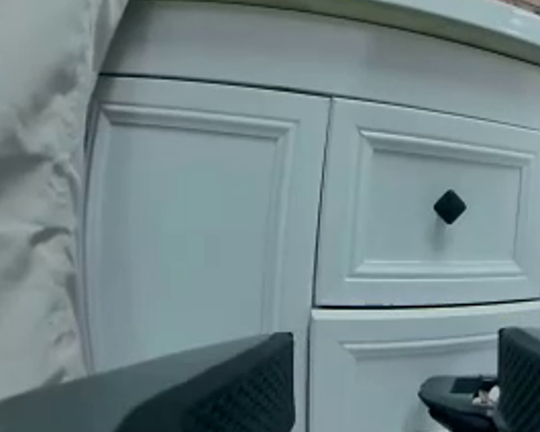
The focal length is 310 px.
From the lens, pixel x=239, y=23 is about 0.300 metres away.
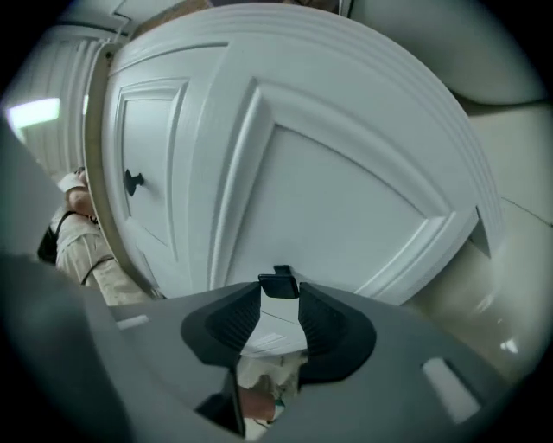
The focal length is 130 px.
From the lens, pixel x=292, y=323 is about 0.153 metres away.
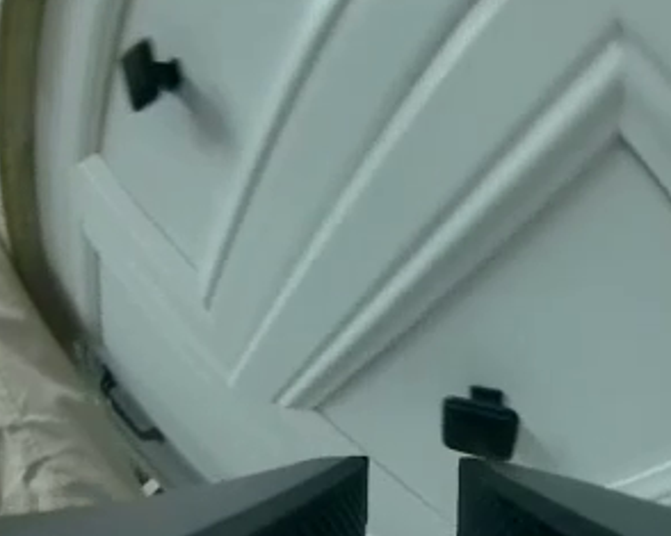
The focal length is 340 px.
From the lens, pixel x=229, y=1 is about 0.116 metres away.
